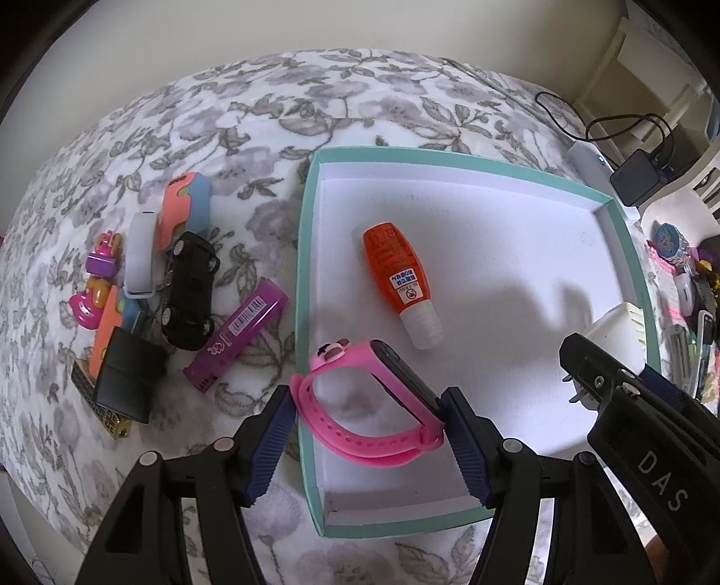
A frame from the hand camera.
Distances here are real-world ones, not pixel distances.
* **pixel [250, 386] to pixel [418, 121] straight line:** 264 millimetres.
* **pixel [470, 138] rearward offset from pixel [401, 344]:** 52 millimetres.
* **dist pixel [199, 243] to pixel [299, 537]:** 194 millimetres.
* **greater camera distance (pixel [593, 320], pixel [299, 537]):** Pixel [593, 320].
